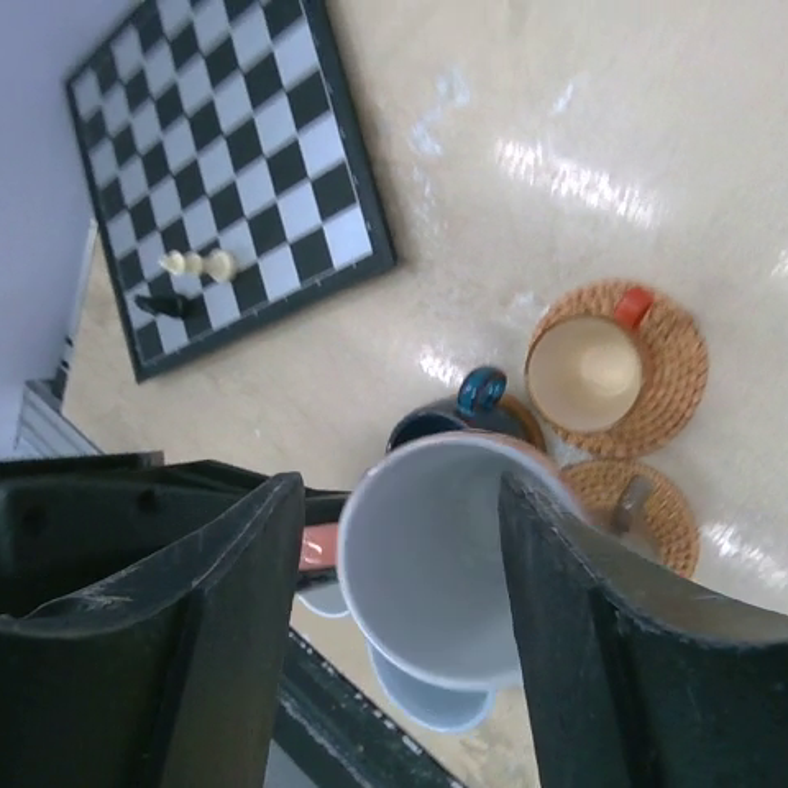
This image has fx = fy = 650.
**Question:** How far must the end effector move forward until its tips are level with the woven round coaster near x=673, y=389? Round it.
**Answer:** 16 cm

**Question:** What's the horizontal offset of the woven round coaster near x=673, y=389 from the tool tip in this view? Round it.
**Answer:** 16 cm right

